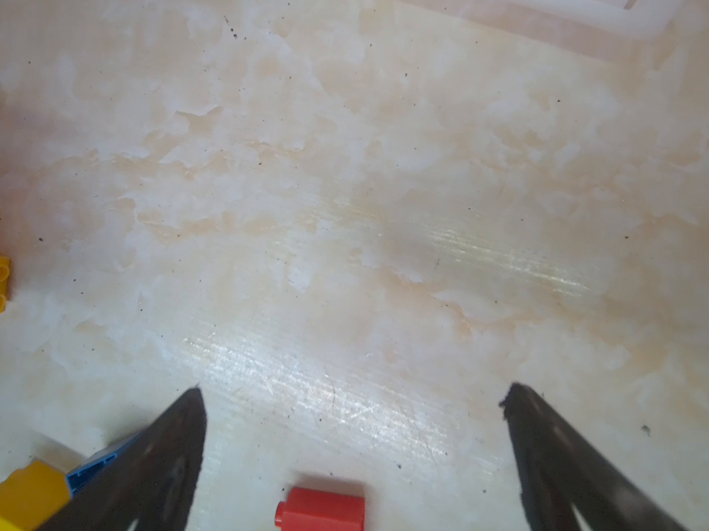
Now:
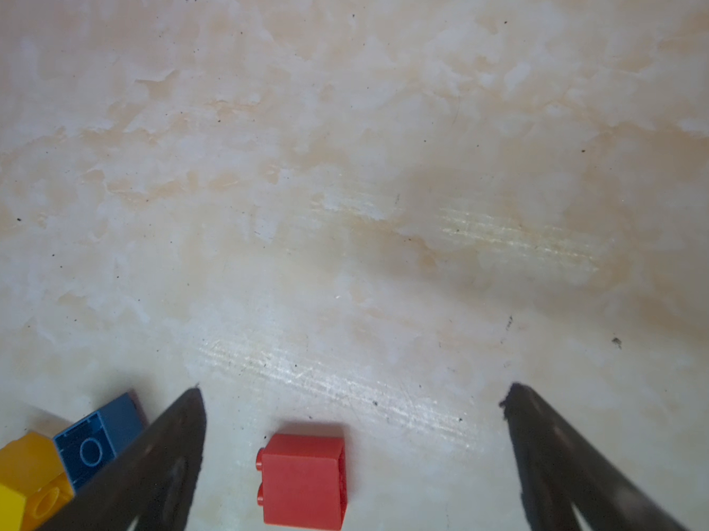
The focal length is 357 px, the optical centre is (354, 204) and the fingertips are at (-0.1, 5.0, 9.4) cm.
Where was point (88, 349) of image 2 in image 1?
[104, 380]
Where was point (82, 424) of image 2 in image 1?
[97, 464]
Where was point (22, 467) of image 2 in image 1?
[29, 503]
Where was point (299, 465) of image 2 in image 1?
[320, 525]
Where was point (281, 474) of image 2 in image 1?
out of view
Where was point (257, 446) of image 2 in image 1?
[276, 499]
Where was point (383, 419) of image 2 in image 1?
[406, 483]
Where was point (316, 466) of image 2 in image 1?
[337, 528]
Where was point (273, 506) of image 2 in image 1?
out of view
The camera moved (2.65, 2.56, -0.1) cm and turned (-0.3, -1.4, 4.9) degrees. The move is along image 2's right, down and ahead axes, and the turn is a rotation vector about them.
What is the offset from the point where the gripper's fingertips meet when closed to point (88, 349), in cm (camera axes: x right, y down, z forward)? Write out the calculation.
Same point in image 1: (104, 380)
Lens distortion: small
Corrected for the turn = (104, 380) rotated by (0.3, 1.4, -4.9) degrees = (133, 395)
Disparity in y = 395 - 349 = 46 px
Pixels from centre = 395 - 204 = 191 px
Depth = (focal length * move down - pixels from centre * move ahead) / disparity = (357 * 2.56 - 191 * (-0.1)) / 46 = (913.92 - (-19.1)) / 46 = 933.02 / 46 = 20.3 cm
Right of the camera ~ -15.2 cm
Down from the camera ~ 7.8 cm
Offset = (right, down, depth) - fingertips = (-15.2, 7.8, 20.3) - (-0.1, 5.0, 9.4) = (-15.1, 2.8, 10.9) cm
Is that point where the fingertips would close? no
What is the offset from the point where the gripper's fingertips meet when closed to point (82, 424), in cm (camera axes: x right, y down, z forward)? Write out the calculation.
Same point in image 1: (97, 464)
Lens distortion: small
Corrected for the turn = (97, 464) rotated by (0.3, 1.4, -4.9) degrees = (133, 477)
Disparity in y = 477 - 424 = 53 px
Pixels from centre = 477 - 204 = 273 px
Depth = (focal length * move down - pixels from centre * move ahead) / disparity = (357 * 2.56 - 273 * (-0.1)) / 53 = (913.92 - (-27.3)) / 53 = 941.22 / 53 = 17.8 cm
Right of the camera ~ -13.6 cm
Down from the camera ~ 10.3 cm
Offset = (right, down, depth) - fingertips = (-13.6, 10.3, 17.8) - (-0.1, 5.0, 9.4) = (-13.5, 5.3, 8.4) cm
Is that point where the fingertips would close? no
